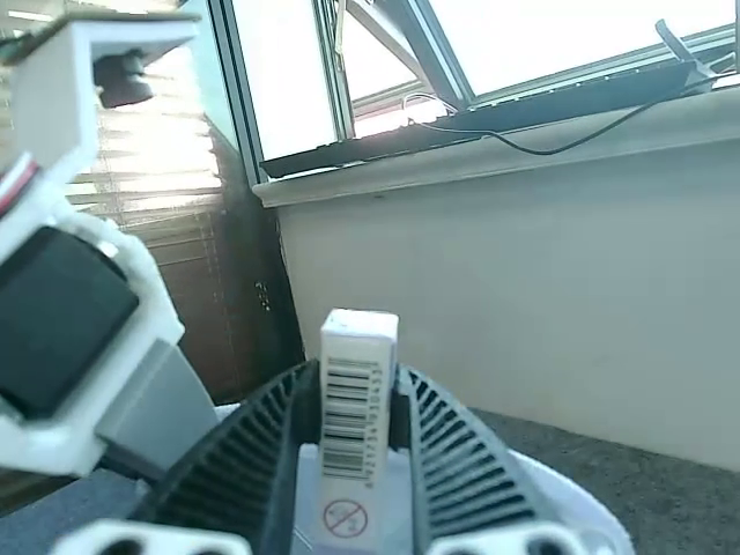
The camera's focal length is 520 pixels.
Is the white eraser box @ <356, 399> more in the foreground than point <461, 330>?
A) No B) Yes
B
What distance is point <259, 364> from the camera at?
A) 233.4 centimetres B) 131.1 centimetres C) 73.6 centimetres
C
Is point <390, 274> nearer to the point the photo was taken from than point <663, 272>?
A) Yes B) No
B
